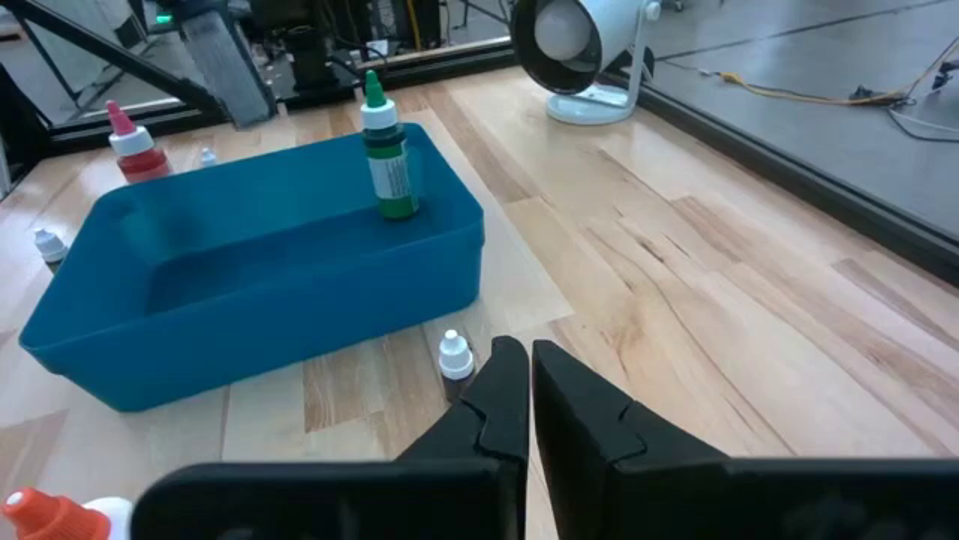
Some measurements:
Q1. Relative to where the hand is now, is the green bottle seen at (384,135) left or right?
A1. Left.

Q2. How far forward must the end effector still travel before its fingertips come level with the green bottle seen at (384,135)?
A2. 29.5 centimeters.

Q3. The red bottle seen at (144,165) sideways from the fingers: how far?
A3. 28.5 centimeters to the left.

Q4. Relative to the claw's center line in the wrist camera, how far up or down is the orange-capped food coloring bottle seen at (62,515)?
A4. 4.2 centimeters down.

